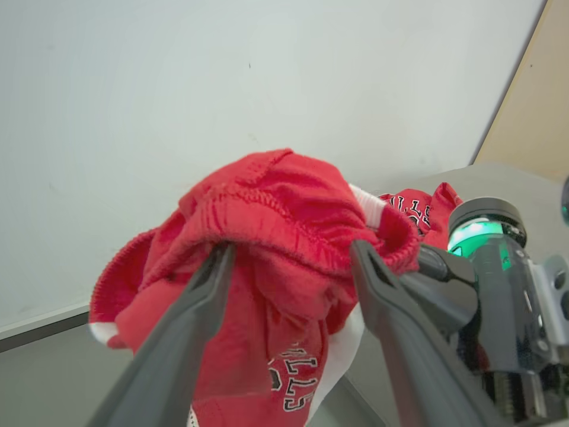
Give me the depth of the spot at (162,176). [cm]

65.0 cm

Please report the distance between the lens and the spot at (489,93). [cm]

134.1 cm

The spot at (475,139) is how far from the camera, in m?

1.508 m

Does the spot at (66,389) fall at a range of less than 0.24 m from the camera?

No

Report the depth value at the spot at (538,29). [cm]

114.4 cm

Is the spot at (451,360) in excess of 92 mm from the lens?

No

